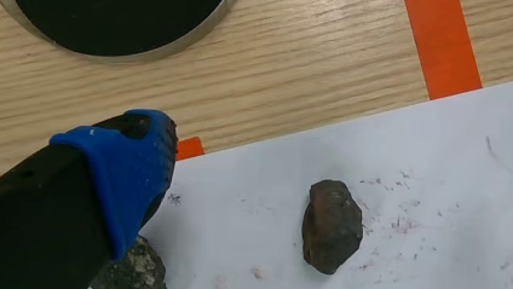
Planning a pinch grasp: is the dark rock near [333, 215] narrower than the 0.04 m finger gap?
yes
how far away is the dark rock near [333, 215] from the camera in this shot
approx. 0.145 m
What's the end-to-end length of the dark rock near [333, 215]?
approx. 0.029 m
